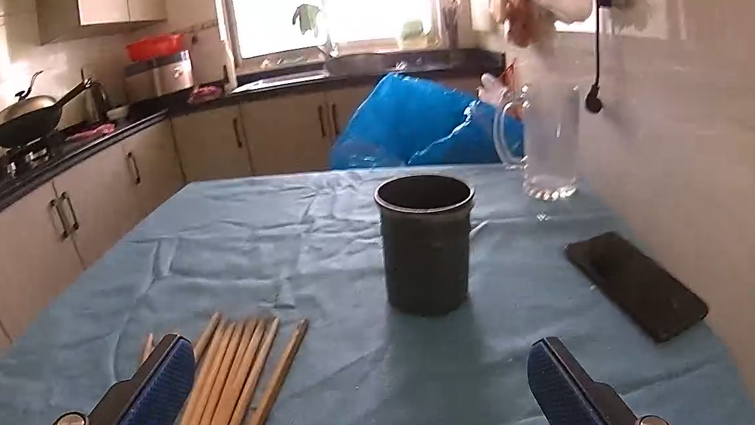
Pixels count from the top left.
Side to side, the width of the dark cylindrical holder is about 7.0 cm.
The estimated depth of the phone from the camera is 32.7 cm.
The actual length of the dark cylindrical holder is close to 12.4 cm.
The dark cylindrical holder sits 31.7 cm from the camera.
